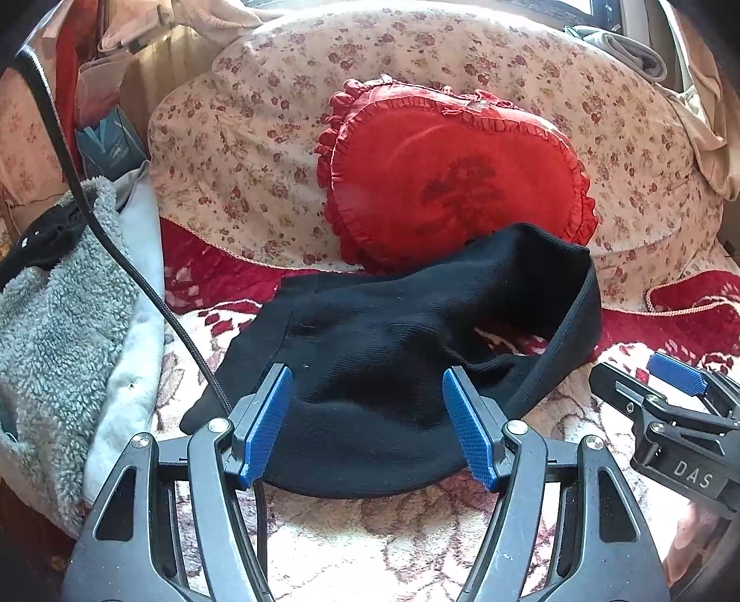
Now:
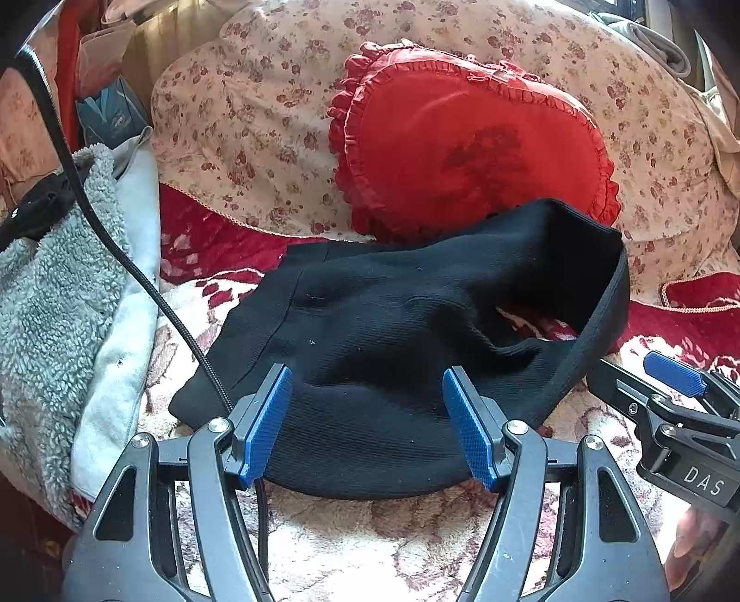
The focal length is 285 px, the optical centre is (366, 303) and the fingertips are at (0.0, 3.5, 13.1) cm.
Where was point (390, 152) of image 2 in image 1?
[373, 187]
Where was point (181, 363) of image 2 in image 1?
[188, 386]
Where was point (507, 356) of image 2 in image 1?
[482, 372]
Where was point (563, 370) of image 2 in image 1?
[528, 384]
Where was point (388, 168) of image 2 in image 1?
[372, 202]
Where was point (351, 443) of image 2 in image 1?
[343, 450]
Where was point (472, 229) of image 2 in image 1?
[450, 257]
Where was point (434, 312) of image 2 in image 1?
[413, 336]
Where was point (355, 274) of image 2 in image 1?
[344, 303]
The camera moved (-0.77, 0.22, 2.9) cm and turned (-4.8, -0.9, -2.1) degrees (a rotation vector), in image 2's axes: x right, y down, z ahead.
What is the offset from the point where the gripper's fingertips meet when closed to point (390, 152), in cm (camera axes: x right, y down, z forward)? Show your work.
In image 1: (373, 187)
Lens distortion: too large to triangulate
Estimated depth ≈ 29.8 cm
Right of the camera ≈ 2.7 cm
Down from the camera ≈ -17.6 cm
From the fingertips = (right, down, depth) − fingertips = (2.7, -17.6, 29.8) − (0.0, 3.5, 13.1) = (2.7, -21.1, 16.7) cm
Would closing now pinch that exact spot? no
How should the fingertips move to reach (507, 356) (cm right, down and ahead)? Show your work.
In image 1: (482, 372)
Lens distortion: too large to triangulate
Estimated depth ≈ 19.5 cm
Right of the camera ≈ 10.7 cm
Down from the camera ≈ 4.0 cm
From the fingertips = (right, down, depth) − fingertips = (10.7, 4.0, 19.5) − (0.0, 3.5, 13.1) = (10.7, 0.5, 6.4) cm
Would closing now pinch that exact spot? no
